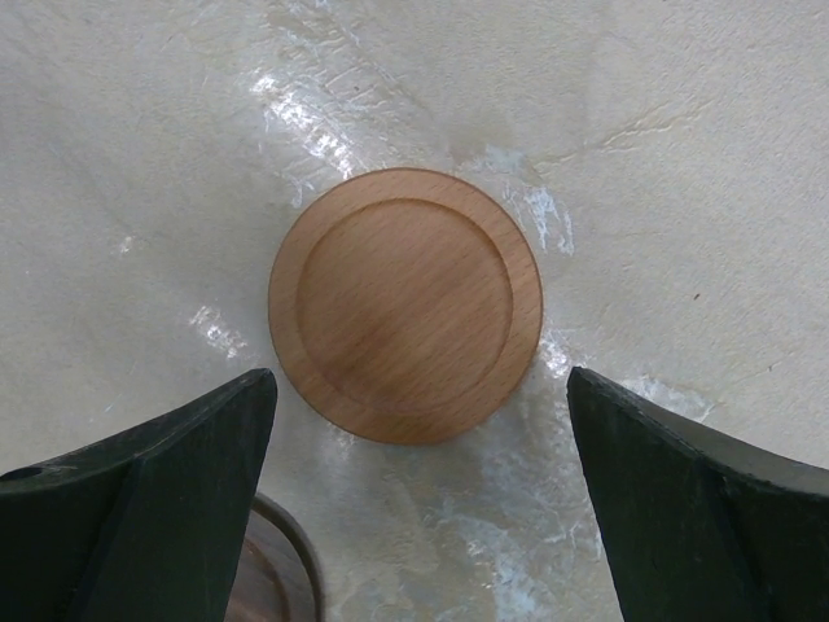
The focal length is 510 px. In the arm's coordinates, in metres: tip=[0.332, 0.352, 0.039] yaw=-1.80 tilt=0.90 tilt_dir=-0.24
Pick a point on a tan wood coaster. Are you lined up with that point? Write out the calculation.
Tan wood coaster: at (404, 297)
Spot straight below the gripper: (419, 374)
Offset right in the picture ≈ -0.005 m
Offset up in the picture ≈ 0.026 m
Picture right, in the arm's axes = (cos(yaw), sin(yaw)) = (cos(-1.80), sin(-1.80)) = (-0.227, -0.974)
Picture up, in the arm's axes = (-sin(yaw), cos(yaw)) = (0.974, -0.227)
Move = offset right * picture right + offset up * picture up = -0.005 * (-0.227, -0.974) + 0.026 * (0.974, -0.227) = (0.026, -0.001) m
Goal = tip + move = (0.332, 0.352) + (0.026, -0.001) = (0.358, 0.351) m
Length of the move = sqrt(0.026^2 + (-0.001)^2) = 0.026 m
Lined up (within 0.02 m)? 0.026 >= 0.02, so no
